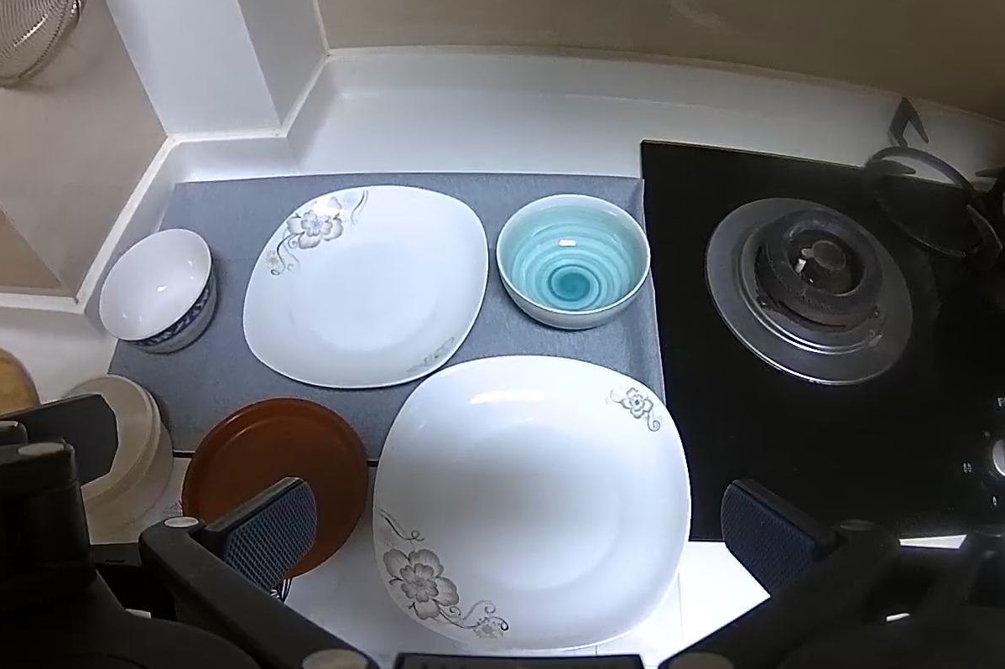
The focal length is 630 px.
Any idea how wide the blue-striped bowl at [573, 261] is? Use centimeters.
About 12.1 cm
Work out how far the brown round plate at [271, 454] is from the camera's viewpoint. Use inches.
About 17.6 in
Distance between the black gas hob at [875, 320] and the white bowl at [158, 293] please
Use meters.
About 0.627 m
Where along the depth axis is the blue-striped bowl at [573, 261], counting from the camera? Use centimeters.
About 52.8 cm
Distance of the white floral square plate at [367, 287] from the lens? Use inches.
About 20.7 in
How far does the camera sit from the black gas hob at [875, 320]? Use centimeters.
About 48.5 cm
